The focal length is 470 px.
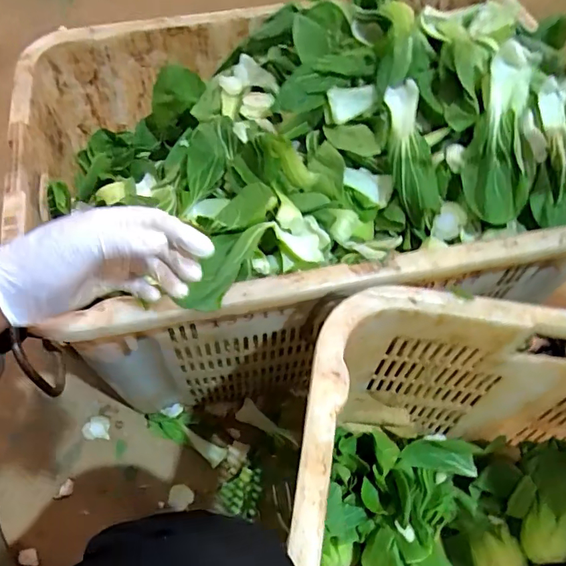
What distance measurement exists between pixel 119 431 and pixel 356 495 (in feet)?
1.211

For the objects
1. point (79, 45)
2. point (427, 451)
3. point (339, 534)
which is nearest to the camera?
point (339, 534)

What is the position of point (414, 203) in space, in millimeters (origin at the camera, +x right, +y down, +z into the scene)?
(141, -85, 534)

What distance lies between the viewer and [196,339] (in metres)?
0.498

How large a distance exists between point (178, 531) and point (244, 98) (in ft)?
1.758

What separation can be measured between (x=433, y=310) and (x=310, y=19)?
403 millimetres

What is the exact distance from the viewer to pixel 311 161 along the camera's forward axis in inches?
20.94

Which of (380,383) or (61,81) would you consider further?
(61,81)

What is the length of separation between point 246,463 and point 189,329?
286 millimetres

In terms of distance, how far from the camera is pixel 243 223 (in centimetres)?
44.9

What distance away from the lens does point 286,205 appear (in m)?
0.480

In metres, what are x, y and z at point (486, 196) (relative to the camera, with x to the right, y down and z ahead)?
(0.208, -0.087, 0.512)

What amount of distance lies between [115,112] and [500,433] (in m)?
0.701

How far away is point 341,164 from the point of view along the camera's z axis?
20.73 inches

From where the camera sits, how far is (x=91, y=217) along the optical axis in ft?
1.020

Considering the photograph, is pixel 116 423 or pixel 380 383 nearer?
pixel 380 383

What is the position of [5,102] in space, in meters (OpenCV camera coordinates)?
(-0.648, -0.419, 1.088)

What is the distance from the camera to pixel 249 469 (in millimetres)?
659

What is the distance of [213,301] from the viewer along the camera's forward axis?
1.346 feet

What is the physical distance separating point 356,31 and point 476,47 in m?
0.146

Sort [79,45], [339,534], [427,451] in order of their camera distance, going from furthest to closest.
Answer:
[79,45] > [427,451] > [339,534]

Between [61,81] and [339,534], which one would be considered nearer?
[339,534]

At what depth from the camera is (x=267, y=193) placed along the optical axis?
0.459 meters
